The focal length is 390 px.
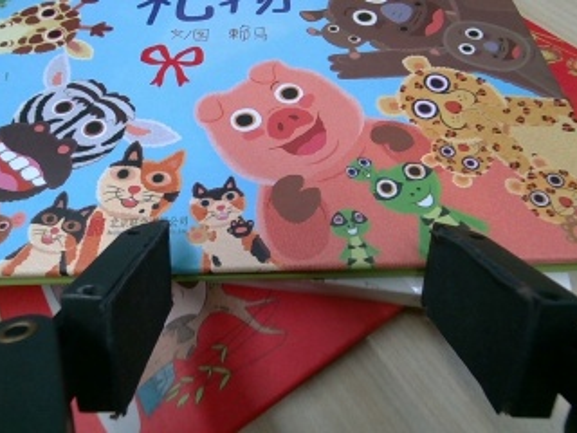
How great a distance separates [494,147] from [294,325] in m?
0.080

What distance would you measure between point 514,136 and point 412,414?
0.089 m

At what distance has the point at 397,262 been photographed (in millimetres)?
95

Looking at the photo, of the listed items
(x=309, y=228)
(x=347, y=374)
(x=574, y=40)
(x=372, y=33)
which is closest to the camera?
(x=309, y=228)

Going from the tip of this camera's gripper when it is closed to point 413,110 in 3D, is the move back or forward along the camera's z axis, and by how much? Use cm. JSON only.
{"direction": "forward", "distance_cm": 1.8}

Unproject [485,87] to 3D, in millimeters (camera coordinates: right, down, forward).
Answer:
(68, -44, 140)

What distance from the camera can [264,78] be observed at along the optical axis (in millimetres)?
136

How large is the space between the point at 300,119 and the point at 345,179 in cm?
2.7

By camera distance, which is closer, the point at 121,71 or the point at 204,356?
the point at 204,356

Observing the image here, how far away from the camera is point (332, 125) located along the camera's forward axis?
119 mm

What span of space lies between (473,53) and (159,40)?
0.120m

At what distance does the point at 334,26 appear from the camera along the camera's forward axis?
158mm

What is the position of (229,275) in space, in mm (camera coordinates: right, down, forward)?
(-14, 14, 95)

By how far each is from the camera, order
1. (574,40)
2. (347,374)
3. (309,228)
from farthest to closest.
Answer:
(574,40) > (347,374) > (309,228)

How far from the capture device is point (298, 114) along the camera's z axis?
0.121m

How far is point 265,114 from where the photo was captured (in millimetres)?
121

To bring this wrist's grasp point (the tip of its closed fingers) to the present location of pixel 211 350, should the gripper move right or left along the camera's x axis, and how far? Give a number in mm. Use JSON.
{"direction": "left", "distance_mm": 22}

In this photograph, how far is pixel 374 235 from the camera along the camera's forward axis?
97 millimetres

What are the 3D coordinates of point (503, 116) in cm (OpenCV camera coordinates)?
(6.9, -3.2, 13.1)

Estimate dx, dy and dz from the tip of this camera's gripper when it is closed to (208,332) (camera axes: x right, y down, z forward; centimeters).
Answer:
(-2.4, 2.8, 0.2)

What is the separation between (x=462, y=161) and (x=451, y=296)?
49 mm

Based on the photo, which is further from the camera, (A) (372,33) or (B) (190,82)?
(A) (372,33)

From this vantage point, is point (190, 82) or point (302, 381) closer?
point (302, 381)

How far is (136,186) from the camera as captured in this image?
101mm

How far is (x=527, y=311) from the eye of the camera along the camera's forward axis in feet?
0.210

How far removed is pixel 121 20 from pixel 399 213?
14.0 cm

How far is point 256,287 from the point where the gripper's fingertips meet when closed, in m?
0.021
